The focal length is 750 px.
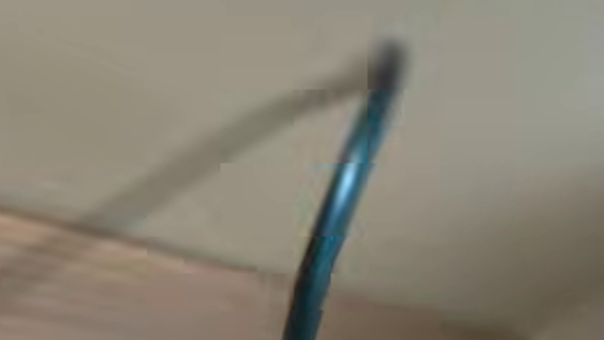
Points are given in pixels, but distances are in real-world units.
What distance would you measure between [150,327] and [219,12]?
0.317m

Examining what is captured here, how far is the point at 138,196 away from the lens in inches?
26.11

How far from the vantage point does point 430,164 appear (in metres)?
0.703

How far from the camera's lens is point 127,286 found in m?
0.689

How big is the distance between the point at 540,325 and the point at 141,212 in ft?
2.255

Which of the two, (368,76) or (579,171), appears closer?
(368,76)

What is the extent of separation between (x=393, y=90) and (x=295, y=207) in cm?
17.9

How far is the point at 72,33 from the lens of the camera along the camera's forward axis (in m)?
0.495

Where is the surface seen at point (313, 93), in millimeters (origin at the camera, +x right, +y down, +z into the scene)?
(9, -61, 590)

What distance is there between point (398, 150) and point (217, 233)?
199 mm

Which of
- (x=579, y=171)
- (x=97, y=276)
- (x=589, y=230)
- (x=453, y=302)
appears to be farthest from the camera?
(x=453, y=302)

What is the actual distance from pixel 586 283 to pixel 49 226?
2.346 feet

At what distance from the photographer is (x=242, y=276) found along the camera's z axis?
79.8 cm

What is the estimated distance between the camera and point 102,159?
2.012 ft

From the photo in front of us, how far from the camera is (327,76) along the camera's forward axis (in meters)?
0.577

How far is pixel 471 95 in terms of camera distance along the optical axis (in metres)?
0.630

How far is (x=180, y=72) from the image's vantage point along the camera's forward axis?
1.785 ft

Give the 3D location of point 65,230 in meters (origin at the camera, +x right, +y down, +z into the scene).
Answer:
(-0.214, 0.055, 0.675)

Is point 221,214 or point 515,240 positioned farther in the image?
point 515,240

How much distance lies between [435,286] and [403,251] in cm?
11.8

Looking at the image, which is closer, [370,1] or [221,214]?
[370,1]

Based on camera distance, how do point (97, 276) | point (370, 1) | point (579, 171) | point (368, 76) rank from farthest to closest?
1. point (579, 171)
2. point (97, 276)
3. point (368, 76)
4. point (370, 1)

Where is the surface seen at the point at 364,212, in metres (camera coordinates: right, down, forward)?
(0.062, 0.042, 0.755)
